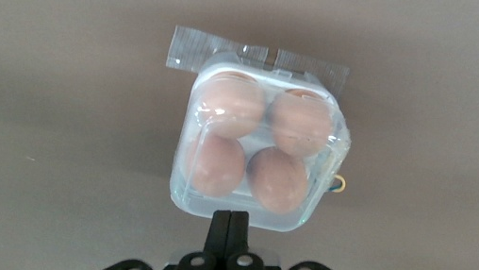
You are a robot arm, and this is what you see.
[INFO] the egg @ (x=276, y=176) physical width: 4.6 cm
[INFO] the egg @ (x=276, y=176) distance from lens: 25.8 cm
